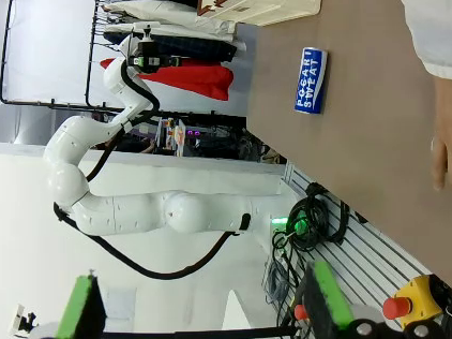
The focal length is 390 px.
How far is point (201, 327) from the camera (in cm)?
219.3
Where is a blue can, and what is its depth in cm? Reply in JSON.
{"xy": [311, 82], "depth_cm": 74.7}
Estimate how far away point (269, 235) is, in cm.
111.3
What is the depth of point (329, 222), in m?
0.964
